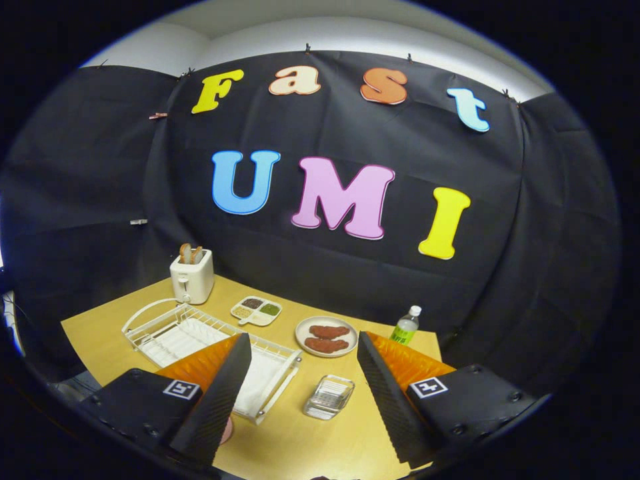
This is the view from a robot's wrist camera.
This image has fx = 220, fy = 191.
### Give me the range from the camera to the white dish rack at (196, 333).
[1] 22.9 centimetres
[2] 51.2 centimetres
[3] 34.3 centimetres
2

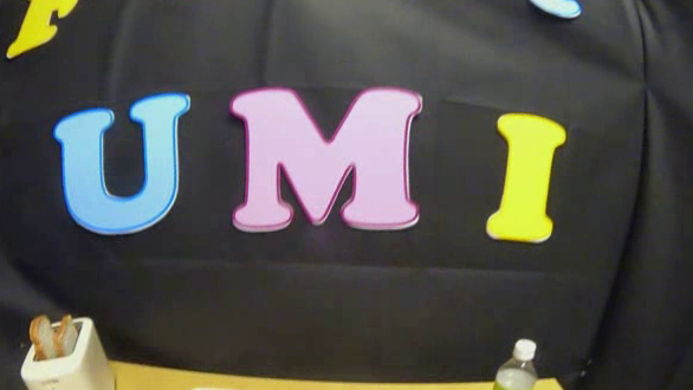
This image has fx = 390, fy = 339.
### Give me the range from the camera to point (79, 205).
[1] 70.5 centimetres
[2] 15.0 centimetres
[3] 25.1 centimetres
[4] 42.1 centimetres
1

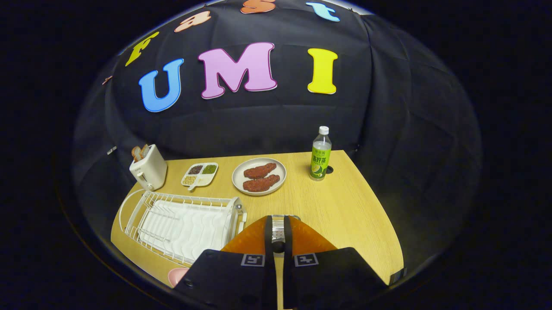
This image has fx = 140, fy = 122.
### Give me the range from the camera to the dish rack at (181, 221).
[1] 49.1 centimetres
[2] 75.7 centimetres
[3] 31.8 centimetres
3

